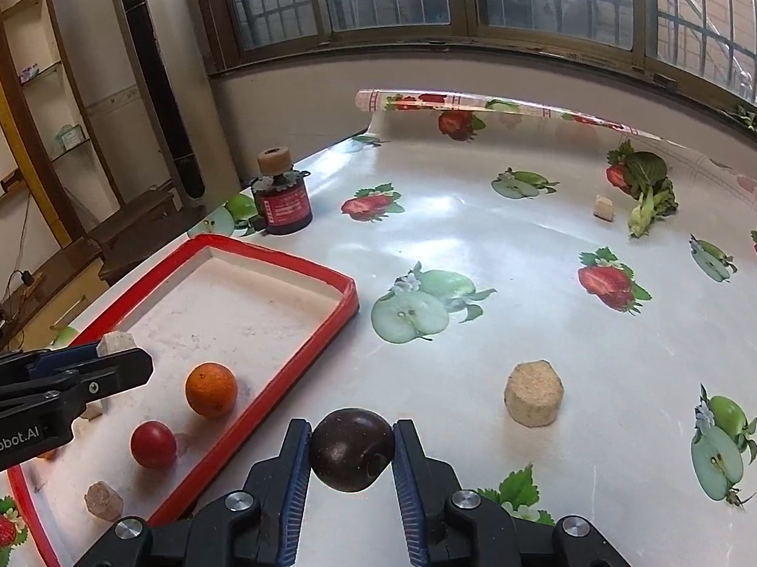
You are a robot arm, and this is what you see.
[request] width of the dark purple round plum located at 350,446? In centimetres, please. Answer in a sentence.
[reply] The real-world width of the dark purple round plum located at 350,446 is close to 2.5 centimetres.
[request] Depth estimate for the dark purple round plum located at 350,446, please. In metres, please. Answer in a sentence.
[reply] Along the camera's viewing axis, the dark purple round plum located at 350,446 is 0.109 metres out.
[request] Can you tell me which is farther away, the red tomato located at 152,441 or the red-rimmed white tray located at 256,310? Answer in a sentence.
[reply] Given the red tomato located at 152,441 and the red-rimmed white tray located at 256,310, the farther one from the lens is the red-rimmed white tray.
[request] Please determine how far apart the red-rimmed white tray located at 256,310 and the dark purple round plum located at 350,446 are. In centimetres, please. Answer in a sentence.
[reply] The straight-line distance between the red-rimmed white tray located at 256,310 and the dark purple round plum located at 350,446 is 22.2 centimetres.
